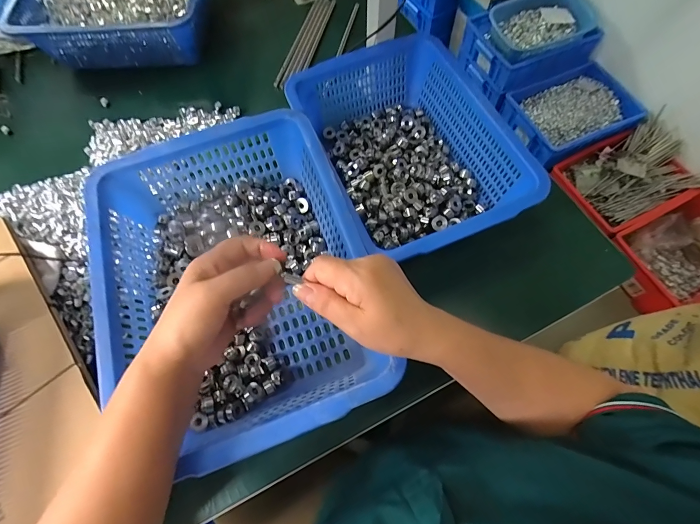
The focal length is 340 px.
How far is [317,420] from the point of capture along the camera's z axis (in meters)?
0.294

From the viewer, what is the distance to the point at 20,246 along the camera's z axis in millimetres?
443

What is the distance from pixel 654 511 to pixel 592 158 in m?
1.595

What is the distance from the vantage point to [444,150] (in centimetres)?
52.1

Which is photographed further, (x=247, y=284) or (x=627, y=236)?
(x=627, y=236)

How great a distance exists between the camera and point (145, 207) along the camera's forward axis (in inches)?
17.50

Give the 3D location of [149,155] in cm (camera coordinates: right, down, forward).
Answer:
(-23.9, -12.6, 41.0)

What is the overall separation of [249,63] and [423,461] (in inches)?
26.54

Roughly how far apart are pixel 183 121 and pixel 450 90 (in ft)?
1.381

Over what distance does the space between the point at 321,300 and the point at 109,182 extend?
0.308 m

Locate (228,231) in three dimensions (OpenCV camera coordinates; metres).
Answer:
(-0.155, -0.039, 0.438)

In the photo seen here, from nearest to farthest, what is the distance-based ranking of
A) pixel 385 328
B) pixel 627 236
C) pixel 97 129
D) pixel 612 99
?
pixel 385 328, pixel 97 129, pixel 627 236, pixel 612 99

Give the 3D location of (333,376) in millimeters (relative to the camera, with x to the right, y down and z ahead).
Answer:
(-19, 134, 403)

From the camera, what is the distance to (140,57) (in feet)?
1.960

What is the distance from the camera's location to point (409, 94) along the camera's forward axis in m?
0.556

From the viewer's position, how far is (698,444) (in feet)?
0.715

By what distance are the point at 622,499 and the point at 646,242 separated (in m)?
1.450

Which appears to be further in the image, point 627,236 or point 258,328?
point 627,236

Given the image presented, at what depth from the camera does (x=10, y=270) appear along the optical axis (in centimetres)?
41.7

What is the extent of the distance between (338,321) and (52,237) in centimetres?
43.7

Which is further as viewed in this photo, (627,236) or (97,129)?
(627,236)

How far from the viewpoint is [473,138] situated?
0.469 m

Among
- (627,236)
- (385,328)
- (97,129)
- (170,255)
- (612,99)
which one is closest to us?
(385,328)
